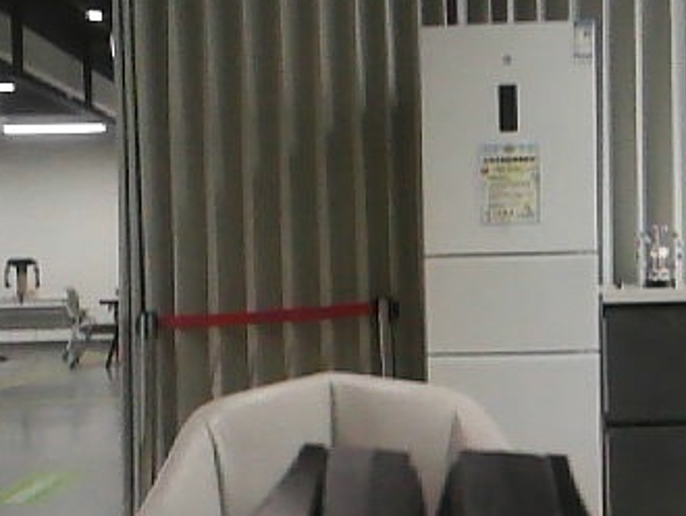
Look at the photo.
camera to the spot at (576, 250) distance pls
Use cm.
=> 318.1
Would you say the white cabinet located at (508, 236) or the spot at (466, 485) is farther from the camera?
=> white cabinet located at (508, 236)
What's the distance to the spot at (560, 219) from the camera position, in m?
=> 3.183
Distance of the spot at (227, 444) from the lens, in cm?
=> 117.0
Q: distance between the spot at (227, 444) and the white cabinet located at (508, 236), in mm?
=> 2154
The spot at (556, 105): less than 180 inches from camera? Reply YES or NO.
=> YES
